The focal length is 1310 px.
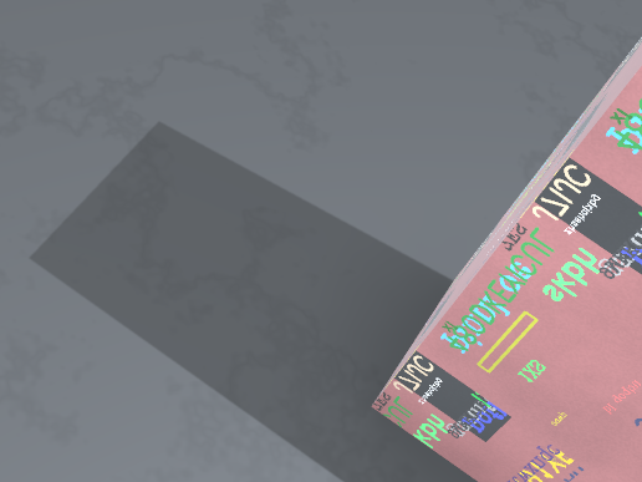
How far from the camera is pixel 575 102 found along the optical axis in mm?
478

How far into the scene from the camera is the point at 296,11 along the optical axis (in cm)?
46.1

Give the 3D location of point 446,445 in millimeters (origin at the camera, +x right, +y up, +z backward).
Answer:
(36, -59, -380)

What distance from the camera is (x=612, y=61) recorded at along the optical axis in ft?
1.626

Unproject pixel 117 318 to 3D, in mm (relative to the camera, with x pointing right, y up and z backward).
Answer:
(-59, -22, -378)

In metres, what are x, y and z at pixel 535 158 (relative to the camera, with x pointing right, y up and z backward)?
(0.075, 0.029, -0.458)

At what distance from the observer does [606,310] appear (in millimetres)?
308

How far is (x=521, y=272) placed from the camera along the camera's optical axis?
1.029 ft

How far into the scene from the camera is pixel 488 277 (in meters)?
0.321

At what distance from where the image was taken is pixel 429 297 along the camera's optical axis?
0.415 meters

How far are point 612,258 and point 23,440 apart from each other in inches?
6.41

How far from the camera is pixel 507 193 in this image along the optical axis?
17.57 inches

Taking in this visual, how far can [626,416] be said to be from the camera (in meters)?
0.330

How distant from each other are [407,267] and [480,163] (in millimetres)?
54
